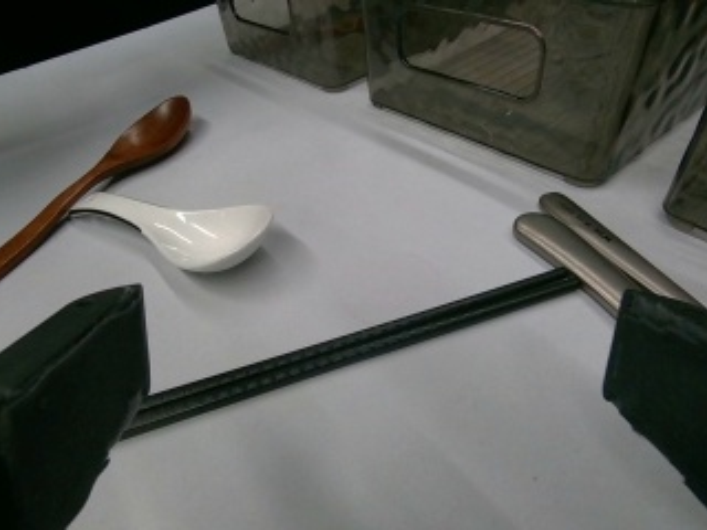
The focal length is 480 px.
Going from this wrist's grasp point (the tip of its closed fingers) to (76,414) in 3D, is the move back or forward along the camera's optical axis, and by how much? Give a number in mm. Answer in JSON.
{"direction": "back", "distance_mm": 50}

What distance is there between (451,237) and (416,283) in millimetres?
30

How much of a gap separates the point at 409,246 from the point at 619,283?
77 mm

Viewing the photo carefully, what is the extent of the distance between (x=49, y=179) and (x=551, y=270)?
0.933 feet

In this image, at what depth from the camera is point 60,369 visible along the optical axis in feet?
0.193

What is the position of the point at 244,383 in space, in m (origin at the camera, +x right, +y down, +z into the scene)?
(-0.037, 0.040, 0.161)

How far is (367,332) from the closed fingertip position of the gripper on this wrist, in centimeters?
6.1

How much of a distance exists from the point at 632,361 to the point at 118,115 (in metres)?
0.362

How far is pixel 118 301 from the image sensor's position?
0.244 feet

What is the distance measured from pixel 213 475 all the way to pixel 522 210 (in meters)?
0.160

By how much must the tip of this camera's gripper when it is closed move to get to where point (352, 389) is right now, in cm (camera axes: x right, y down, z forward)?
(-0.3, 3.4, 4.4)

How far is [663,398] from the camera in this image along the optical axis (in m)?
0.077

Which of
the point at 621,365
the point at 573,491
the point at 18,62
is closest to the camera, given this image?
the point at 621,365

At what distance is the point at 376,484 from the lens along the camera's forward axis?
0.441 ft

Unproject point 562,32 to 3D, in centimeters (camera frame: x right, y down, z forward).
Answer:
(7.9, -8.9, 18.7)

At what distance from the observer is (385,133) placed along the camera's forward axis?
273mm

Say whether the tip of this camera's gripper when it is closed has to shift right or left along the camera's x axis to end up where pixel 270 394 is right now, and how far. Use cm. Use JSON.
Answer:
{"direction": "left", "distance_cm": 3.0}

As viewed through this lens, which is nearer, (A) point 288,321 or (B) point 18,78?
(A) point 288,321

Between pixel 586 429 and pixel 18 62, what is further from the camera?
pixel 18 62

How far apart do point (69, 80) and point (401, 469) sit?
442 millimetres

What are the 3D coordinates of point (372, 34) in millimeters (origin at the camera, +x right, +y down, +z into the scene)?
(10, -127, 265)

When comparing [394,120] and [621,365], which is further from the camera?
[394,120]

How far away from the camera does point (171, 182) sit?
0.265m

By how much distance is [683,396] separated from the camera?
0.242 ft

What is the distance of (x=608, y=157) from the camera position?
0.208 meters

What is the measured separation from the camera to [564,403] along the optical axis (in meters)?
0.146

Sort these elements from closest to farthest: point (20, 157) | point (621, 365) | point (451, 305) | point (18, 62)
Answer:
point (621, 365) < point (451, 305) < point (20, 157) < point (18, 62)
